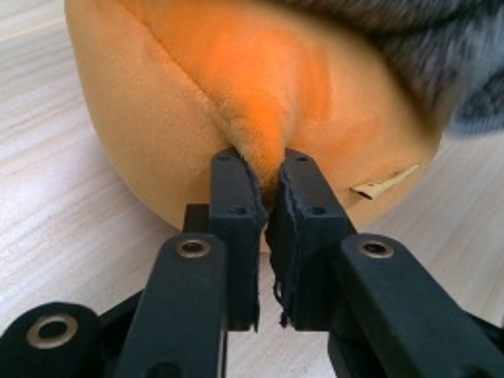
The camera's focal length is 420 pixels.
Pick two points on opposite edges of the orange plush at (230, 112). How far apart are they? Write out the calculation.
Actual span ~ 11.3 cm
Opposite edges: (74, 45), (409, 189)
Apparent span = sqrt((409 - 74)**2 + (189 - 45)**2) = 365 px
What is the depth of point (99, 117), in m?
0.130
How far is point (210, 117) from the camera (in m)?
0.104
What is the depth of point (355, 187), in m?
0.124
